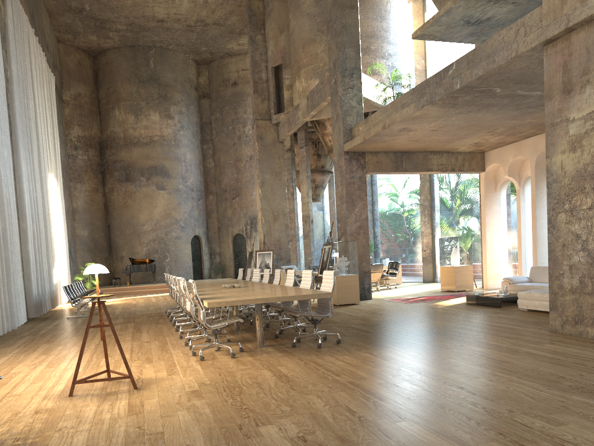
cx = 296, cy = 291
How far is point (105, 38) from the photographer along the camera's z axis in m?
23.1

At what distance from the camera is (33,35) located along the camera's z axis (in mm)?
15710

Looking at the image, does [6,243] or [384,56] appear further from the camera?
[384,56]

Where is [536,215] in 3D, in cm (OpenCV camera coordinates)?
(593, -190, 1264)

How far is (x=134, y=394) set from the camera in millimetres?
4968

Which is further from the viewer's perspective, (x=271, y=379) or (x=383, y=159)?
(x=383, y=159)

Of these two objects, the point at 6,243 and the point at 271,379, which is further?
the point at 6,243

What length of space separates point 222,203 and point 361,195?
49.1 ft

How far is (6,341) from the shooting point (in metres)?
9.27

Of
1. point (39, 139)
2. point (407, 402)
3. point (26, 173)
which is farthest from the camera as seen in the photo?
point (39, 139)

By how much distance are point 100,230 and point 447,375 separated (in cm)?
2324

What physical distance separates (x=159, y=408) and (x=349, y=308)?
7569mm

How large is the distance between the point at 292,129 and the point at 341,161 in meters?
5.39

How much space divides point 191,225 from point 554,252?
2086 centimetres

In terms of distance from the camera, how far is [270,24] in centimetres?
1905

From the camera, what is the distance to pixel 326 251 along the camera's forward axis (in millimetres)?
51318

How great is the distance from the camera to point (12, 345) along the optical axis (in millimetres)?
8709

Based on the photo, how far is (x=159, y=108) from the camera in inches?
963

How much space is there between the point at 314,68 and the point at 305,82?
0.55 meters

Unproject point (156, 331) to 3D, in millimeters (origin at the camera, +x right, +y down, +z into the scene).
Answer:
(-2611, 739, 9463)

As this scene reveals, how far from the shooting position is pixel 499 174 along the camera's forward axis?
14.3 metres

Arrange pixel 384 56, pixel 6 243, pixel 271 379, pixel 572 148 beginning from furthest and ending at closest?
1. pixel 384 56
2. pixel 6 243
3. pixel 572 148
4. pixel 271 379

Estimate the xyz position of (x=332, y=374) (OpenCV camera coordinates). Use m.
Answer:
(0.37, 0.86, 5.32)
